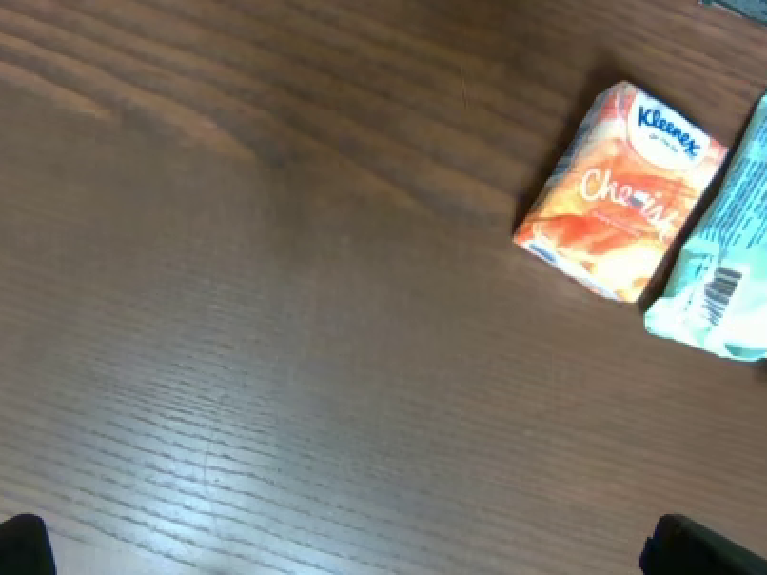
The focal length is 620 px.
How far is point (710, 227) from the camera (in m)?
0.258
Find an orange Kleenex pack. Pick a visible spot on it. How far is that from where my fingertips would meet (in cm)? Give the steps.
Where the fingertips would meet: at (337, 552), depth ≈ 9.5 cm
Orange Kleenex pack: at (640, 160), depth ≈ 23.9 cm
Forward = object depth - fingertip depth = 23.9 - 9.5 = 14.4 cm
Right of the fingertips ≈ 11.6 cm
Down from the fingertips ≈ -10.1 cm
Total distance = √(forward² + right² + down²) = √(14.4² + 11.6² + (-10.1)²) = 21.1 cm
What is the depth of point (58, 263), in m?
0.262
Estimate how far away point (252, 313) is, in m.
0.268
